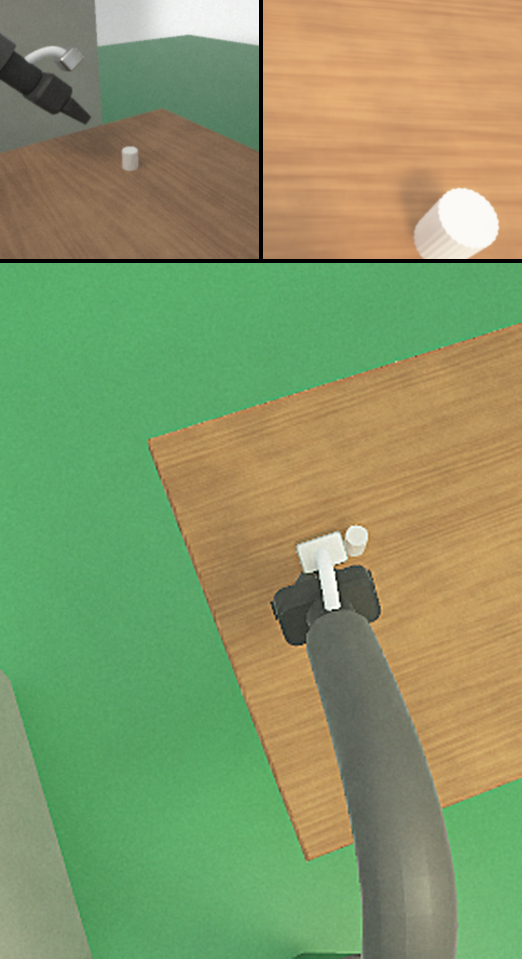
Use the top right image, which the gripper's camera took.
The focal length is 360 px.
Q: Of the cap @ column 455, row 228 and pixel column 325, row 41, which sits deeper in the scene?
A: pixel column 325, row 41
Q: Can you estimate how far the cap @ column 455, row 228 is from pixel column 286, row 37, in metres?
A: 0.157
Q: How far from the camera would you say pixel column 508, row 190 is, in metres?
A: 0.205
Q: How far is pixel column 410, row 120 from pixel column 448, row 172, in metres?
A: 0.037
